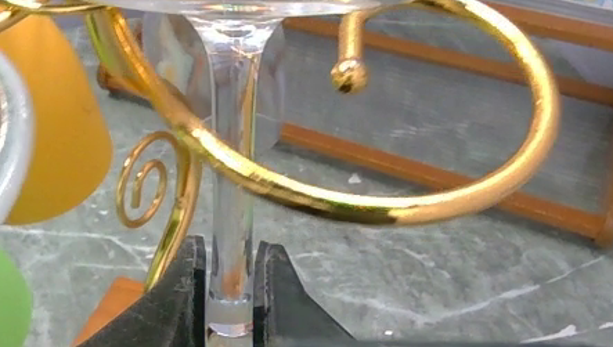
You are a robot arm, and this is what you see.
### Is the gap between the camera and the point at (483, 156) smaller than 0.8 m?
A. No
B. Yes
B

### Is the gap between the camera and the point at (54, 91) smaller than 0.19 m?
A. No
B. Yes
A

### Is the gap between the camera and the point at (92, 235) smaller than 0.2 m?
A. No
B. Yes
A

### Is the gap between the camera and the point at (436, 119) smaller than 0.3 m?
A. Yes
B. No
B

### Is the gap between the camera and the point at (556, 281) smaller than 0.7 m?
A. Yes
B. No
A

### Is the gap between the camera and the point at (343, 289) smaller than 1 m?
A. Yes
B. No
A

